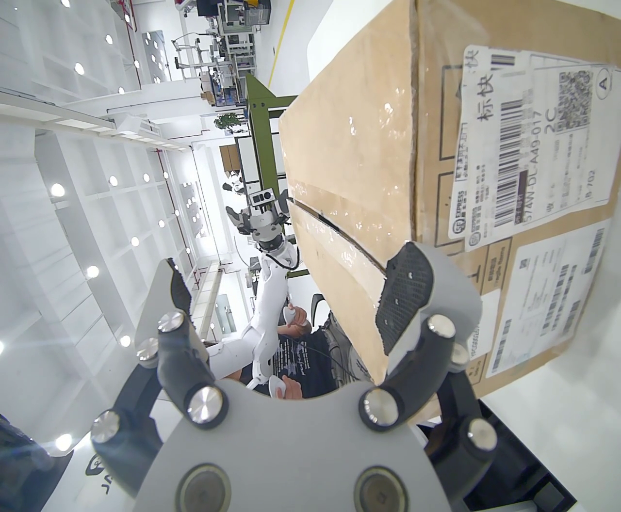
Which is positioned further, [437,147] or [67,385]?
[67,385]

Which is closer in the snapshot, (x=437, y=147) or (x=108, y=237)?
(x=437, y=147)

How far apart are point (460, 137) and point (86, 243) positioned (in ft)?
19.815

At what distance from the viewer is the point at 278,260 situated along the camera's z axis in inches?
22.85

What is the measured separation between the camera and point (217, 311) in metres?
6.534

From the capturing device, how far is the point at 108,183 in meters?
4.907

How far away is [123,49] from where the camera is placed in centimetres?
507.6

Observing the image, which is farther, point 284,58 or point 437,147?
point 284,58

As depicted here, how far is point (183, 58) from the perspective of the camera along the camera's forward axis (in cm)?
507.0

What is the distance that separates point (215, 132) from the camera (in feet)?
19.665

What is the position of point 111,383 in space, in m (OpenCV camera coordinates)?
(-3.778, 2.695, 4.372)

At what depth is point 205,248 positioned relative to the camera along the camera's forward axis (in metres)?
7.066

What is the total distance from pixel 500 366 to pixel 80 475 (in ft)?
1.652

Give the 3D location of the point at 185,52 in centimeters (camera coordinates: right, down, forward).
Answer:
(-262.7, -451.3, 496.8)

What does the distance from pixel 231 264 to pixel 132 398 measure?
6991mm

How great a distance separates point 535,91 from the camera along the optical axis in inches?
3.28

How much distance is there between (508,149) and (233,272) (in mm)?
6927

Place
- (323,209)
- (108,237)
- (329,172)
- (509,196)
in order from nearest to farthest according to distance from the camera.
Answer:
(509,196), (329,172), (323,209), (108,237)

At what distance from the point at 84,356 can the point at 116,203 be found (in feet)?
10.428

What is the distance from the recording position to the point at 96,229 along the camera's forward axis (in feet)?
14.745

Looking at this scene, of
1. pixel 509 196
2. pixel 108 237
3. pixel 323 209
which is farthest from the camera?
pixel 108 237

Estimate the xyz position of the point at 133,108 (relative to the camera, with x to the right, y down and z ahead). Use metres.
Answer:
(-3.680, -3.102, 4.828)

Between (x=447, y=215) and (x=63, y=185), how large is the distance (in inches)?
241.23
